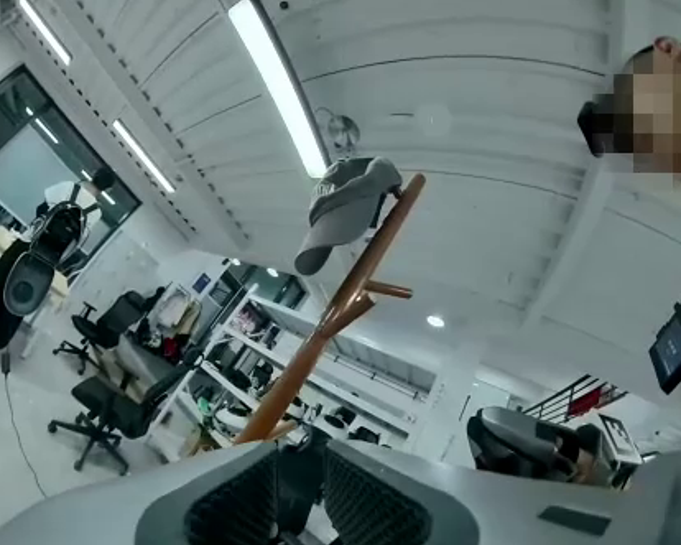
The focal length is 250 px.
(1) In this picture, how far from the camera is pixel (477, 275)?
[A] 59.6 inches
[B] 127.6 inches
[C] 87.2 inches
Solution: [C]
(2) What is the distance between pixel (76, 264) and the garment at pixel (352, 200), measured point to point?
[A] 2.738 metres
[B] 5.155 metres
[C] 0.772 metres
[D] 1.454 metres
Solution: [B]
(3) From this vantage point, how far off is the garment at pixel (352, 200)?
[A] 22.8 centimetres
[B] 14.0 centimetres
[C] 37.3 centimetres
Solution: [C]
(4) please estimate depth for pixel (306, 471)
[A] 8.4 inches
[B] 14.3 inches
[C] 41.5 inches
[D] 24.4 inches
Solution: [C]
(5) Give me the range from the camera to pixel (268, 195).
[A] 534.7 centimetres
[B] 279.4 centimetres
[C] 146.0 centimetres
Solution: [B]
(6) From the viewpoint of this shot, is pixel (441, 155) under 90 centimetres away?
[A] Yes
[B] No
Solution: [B]
